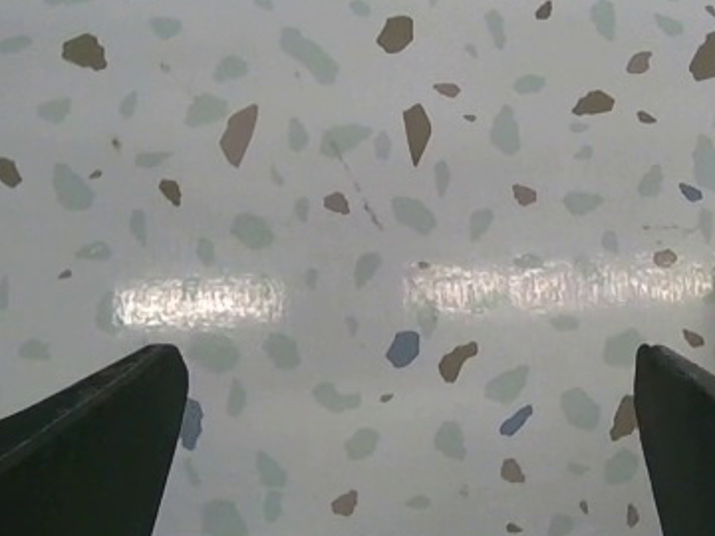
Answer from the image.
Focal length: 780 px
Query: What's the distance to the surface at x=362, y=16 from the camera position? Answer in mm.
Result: 334 mm
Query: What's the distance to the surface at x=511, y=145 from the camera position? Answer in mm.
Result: 325 mm
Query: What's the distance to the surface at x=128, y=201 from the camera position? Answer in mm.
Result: 326 mm
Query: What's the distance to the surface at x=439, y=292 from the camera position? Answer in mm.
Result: 317 mm
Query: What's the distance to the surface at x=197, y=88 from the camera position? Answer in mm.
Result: 332 mm
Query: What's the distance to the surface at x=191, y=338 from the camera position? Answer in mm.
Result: 318 mm
